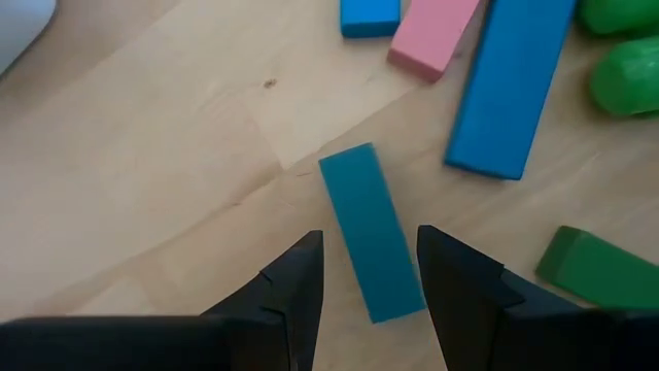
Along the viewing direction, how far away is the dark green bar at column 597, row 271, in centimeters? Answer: approximately 13.3 cm
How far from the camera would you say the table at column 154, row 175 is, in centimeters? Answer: approximately 16.0 cm
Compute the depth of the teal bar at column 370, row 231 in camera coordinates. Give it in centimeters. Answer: approximately 14.0 cm
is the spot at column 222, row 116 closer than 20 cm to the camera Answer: yes
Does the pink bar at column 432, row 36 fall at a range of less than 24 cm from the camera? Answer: yes
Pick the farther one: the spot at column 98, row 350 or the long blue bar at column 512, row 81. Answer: the long blue bar at column 512, row 81
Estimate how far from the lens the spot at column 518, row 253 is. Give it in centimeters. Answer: approximately 15.0 cm
